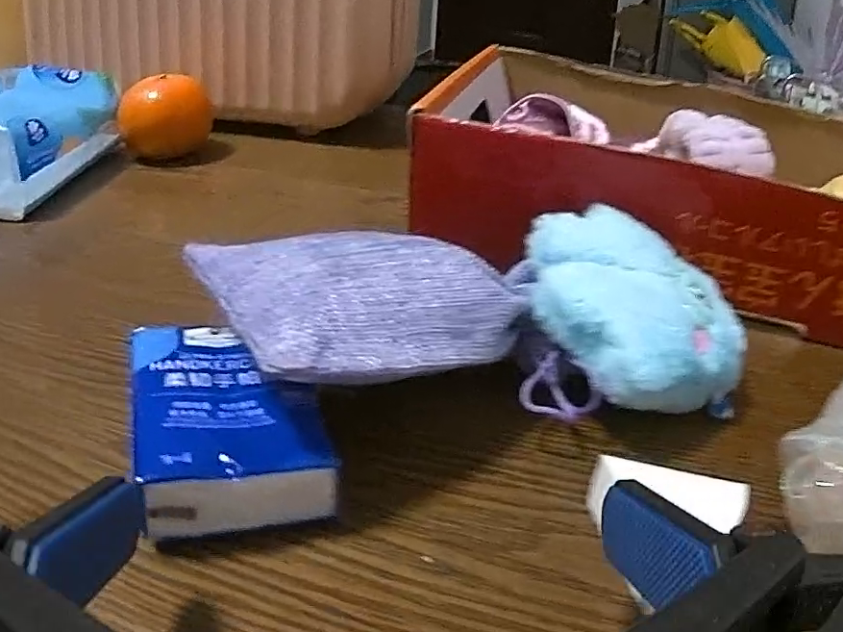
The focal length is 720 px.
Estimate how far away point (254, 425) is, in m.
0.189
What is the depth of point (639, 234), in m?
0.254
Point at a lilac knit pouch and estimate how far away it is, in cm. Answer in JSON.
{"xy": [362, 306], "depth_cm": 19.1}
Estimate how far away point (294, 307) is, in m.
0.187
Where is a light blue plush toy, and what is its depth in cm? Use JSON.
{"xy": [636, 311], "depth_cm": 21.5}
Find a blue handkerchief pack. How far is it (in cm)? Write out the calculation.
Pixel: (218, 431)
Edges: (129, 439), (320, 413)
Size in pixels = √((320 − 129)² + (439 − 413)²) = 193 px
Physical size ≈ 5.2 cm
Distance from the camera = focal length × physical size ÷ size in pixels = 720 × 5.2 ÷ 193 = 19.4 cm
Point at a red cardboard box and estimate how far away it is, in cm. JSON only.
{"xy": [708, 219], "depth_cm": 27.7}
